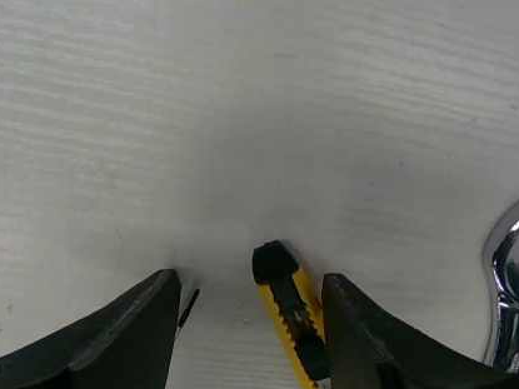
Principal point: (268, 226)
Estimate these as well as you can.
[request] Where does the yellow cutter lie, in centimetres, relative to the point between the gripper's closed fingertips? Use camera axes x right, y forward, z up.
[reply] 1.4, 0.1, -1.4
